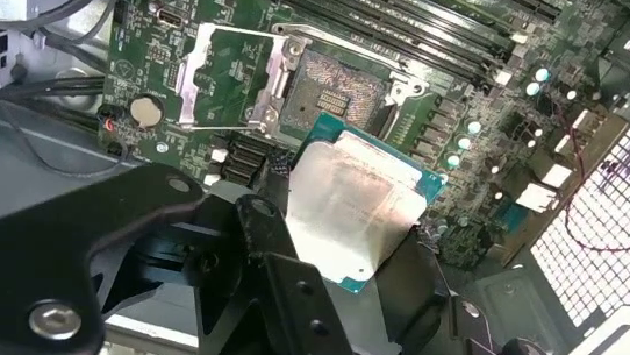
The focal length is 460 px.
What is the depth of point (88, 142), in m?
0.325
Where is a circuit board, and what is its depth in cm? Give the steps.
Location: (462, 63)
Edges: (101, 115), (605, 115)
Size in pixels = 605 - 101 = 504 px
Physical size ≈ 32.0 cm
Depth = focal length × physical size / size in pixels = 460 × 32.0 / 504 = 29.2 cm
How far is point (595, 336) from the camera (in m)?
0.237
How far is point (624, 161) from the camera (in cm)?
26.7
